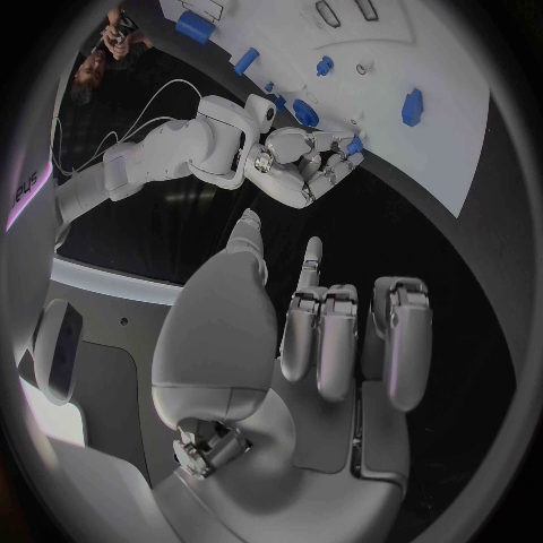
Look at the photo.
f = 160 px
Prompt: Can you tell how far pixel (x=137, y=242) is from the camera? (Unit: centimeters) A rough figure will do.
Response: 99 centimeters

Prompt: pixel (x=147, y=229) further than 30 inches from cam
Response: yes

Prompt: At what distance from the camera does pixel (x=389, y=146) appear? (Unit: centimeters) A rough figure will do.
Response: 15 centimeters

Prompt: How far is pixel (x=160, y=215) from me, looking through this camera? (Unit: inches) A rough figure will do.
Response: 39 inches

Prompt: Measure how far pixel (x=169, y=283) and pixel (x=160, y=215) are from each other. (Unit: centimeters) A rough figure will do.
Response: 62 centimeters

